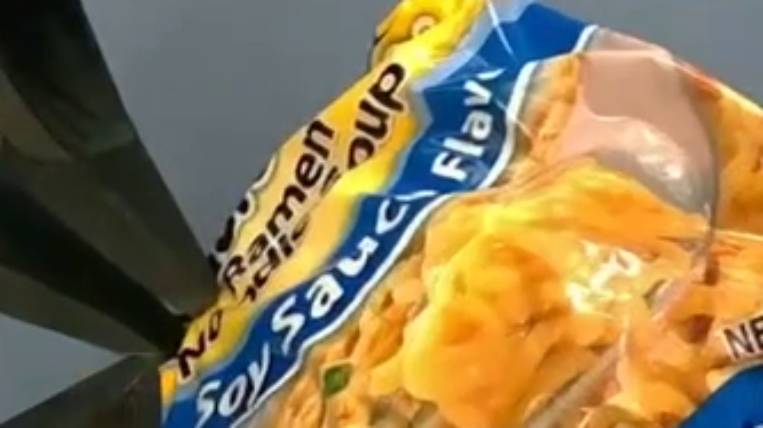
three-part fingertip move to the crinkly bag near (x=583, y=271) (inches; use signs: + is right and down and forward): [0.8, -0.9, -0.4]
